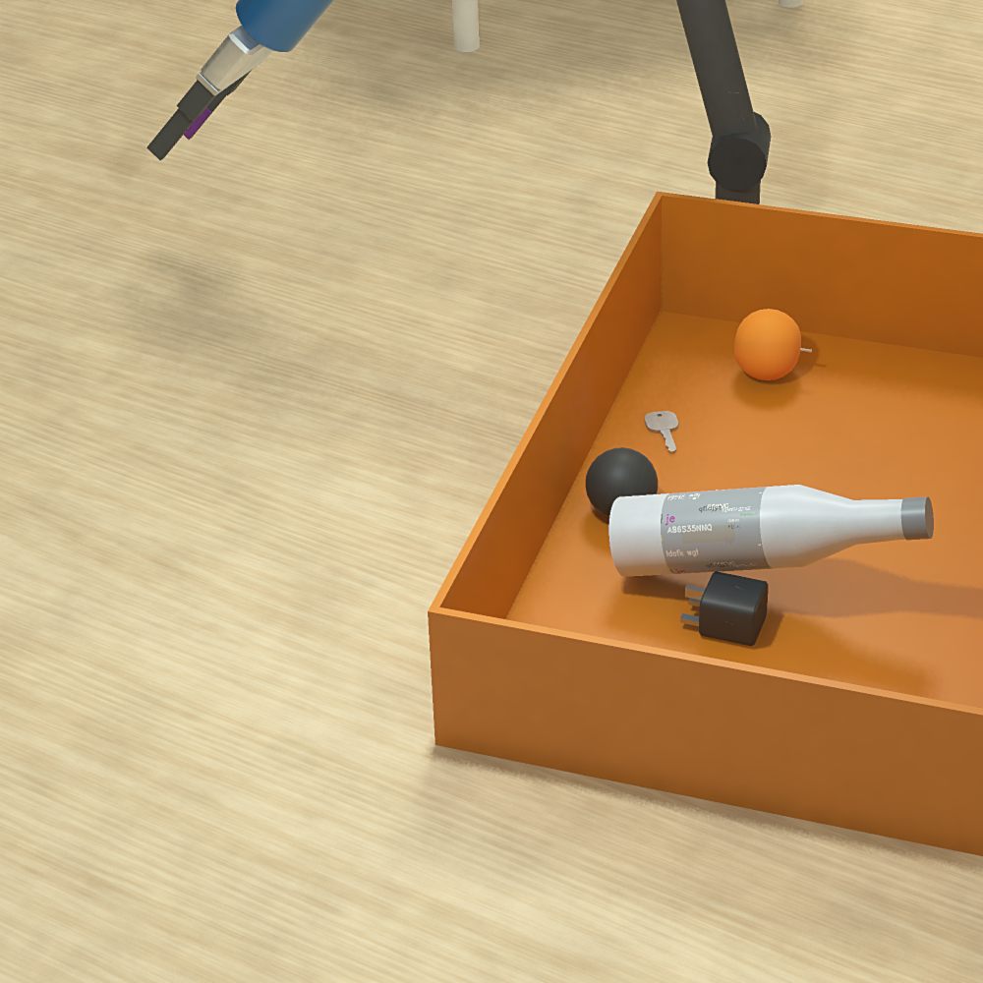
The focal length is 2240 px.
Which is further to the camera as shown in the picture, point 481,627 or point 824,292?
point 824,292

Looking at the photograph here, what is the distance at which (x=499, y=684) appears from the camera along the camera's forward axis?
150.5 cm

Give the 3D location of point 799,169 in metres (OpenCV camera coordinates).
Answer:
(0.306, -0.320, 2.220)

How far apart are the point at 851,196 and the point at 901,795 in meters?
0.876

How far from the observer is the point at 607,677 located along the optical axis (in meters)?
1.470

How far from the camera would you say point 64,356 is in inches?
77.90

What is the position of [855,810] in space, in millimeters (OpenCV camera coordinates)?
(239, 209, 1469)

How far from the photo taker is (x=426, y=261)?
6.871ft

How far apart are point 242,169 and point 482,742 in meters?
0.902

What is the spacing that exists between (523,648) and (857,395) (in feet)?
1.751

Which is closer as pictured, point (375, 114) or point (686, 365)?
point (686, 365)

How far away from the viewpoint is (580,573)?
5.589 ft

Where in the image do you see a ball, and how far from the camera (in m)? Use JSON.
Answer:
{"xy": [619, 478], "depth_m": 1.720}

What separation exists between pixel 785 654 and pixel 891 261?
44.2 centimetres

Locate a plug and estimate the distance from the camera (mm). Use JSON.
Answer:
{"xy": [728, 607], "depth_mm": 1612}

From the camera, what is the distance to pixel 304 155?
2.273 m

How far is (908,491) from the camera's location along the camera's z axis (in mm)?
1777

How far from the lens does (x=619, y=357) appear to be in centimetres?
188.4

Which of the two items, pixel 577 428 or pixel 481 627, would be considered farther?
pixel 577 428
